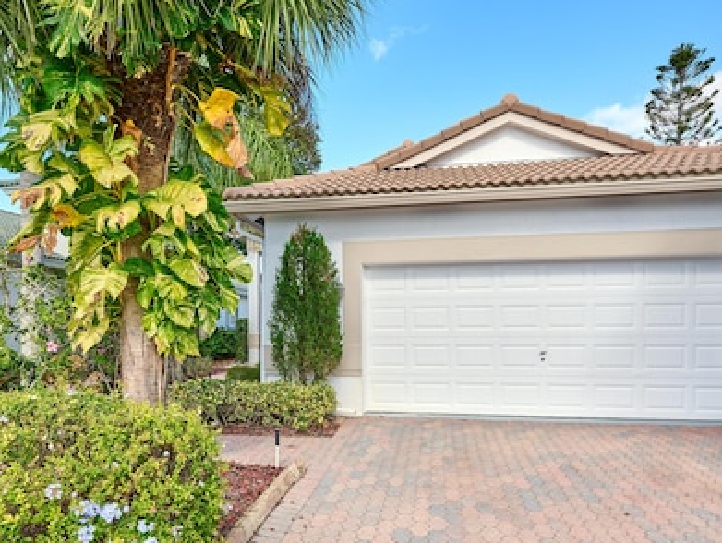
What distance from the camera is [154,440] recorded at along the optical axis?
9.94ft

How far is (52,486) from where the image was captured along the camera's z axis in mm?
2451

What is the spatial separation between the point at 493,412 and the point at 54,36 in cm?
723

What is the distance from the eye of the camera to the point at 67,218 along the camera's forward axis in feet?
14.3

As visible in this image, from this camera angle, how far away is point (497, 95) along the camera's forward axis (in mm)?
10876

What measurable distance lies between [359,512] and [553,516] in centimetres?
175

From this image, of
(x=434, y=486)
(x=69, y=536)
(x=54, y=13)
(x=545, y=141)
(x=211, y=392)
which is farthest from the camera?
(x=545, y=141)

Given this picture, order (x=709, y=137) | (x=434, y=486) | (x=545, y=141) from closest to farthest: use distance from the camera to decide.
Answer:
(x=434, y=486) < (x=545, y=141) < (x=709, y=137)

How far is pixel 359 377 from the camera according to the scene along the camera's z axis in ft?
27.9

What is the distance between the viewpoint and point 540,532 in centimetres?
398

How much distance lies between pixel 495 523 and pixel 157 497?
290 cm

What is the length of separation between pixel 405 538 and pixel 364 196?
5487 mm

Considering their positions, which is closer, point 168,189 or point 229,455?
point 168,189

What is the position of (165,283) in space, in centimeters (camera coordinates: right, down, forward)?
(-158, 12, 427)

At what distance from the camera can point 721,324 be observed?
743 cm

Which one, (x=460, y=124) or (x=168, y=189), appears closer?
(x=168, y=189)

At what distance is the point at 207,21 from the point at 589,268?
20.8ft

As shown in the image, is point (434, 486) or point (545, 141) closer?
point (434, 486)

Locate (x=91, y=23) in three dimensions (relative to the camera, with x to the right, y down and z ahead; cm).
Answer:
(-179, -164, 372)

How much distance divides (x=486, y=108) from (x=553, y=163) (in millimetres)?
1971

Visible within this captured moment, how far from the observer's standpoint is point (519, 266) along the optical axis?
8.18m

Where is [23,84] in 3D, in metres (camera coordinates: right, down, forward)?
(-2.68, -1.46, 4.40)

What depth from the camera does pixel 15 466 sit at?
8.49ft
